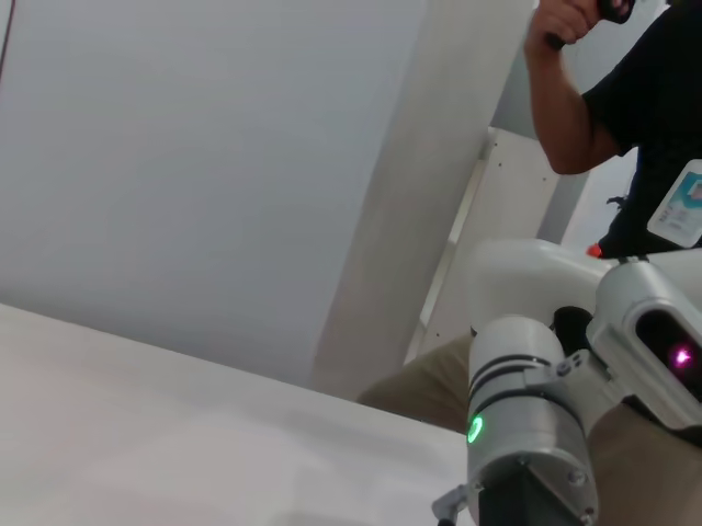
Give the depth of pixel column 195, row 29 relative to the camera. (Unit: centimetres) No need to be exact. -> Depth: 65 centimetres.
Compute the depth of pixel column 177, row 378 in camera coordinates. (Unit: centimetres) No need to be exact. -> Looks like 66 centimetres.
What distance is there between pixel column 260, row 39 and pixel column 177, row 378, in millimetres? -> They're about 342 millimetres apart.
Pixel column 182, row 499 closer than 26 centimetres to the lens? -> Nope
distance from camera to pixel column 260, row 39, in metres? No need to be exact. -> Maybe 0.66 metres.
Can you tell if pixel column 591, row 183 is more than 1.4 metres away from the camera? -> Yep
